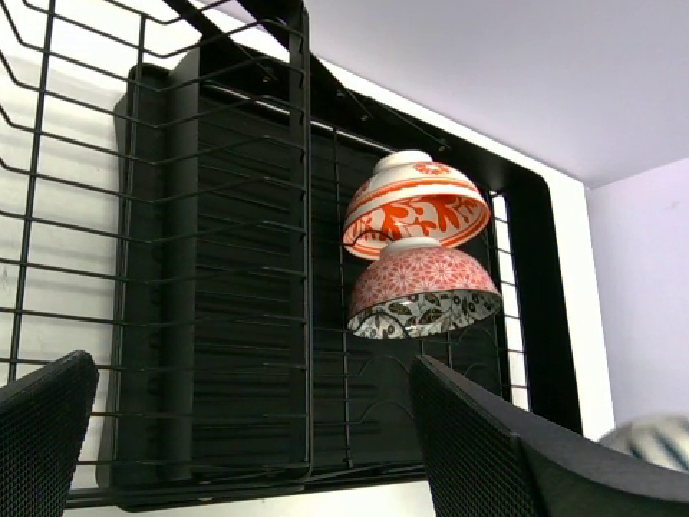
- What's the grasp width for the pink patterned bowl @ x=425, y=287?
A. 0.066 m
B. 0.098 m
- B
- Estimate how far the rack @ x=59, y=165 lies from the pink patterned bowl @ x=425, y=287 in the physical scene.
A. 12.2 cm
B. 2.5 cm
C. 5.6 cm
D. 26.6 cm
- D
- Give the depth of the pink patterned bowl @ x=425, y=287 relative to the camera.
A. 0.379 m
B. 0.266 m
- A
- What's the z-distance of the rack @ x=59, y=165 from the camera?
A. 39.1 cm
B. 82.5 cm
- A
